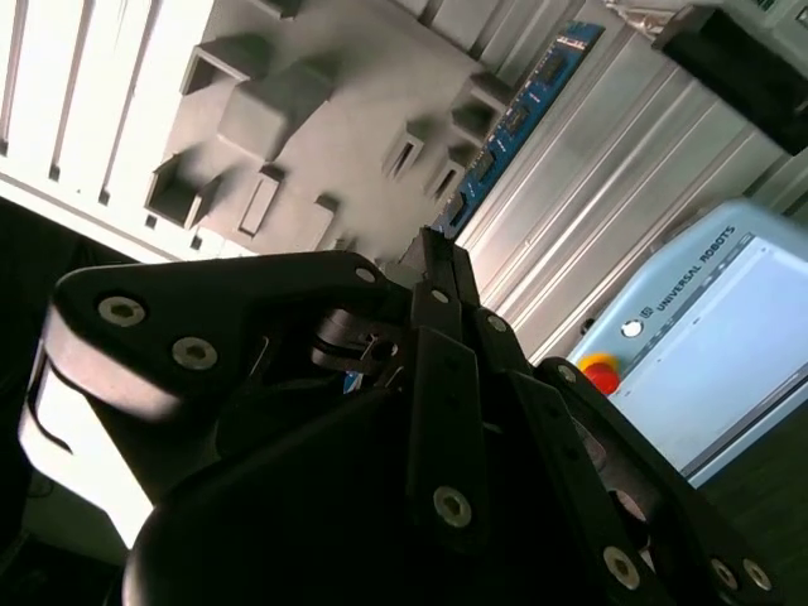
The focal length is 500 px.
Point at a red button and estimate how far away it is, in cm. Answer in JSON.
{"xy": [604, 371], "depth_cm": 40.9}
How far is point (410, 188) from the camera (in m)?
0.386
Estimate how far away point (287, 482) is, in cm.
6.6
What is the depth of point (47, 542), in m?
1.923
